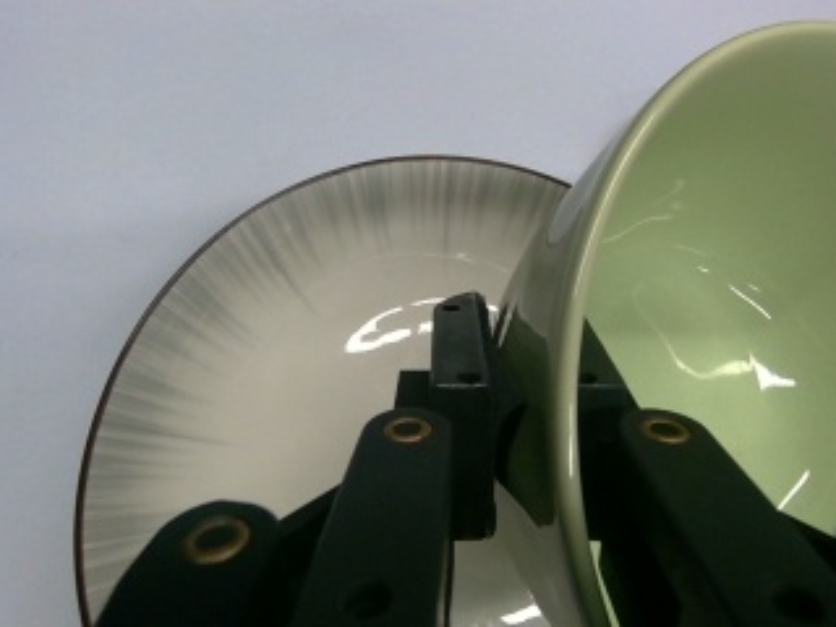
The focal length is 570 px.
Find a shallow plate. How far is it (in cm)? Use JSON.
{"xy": [283, 327], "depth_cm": 16.7}
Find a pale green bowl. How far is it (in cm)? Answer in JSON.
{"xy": [766, 246], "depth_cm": 16.6}
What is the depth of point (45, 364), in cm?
16.4
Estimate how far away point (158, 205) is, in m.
0.183
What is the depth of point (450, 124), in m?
0.211
